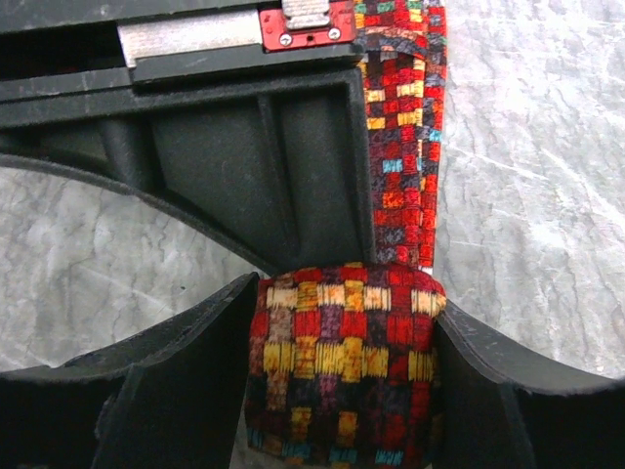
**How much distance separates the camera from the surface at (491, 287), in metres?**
The surface at (491, 287) has a depth from the camera of 0.153 m.

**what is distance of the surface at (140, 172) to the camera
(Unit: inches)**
The camera is separated from the surface at (140, 172) by 4.4 in.

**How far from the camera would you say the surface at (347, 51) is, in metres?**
Along the camera's viewing axis, the surface at (347, 51) is 0.088 m out.

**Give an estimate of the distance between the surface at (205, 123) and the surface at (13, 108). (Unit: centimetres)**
The segment joining the surface at (205, 123) and the surface at (13, 108) has a length of 4.2 cm.

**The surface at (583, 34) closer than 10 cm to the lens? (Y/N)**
N

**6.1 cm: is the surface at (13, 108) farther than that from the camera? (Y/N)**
Y

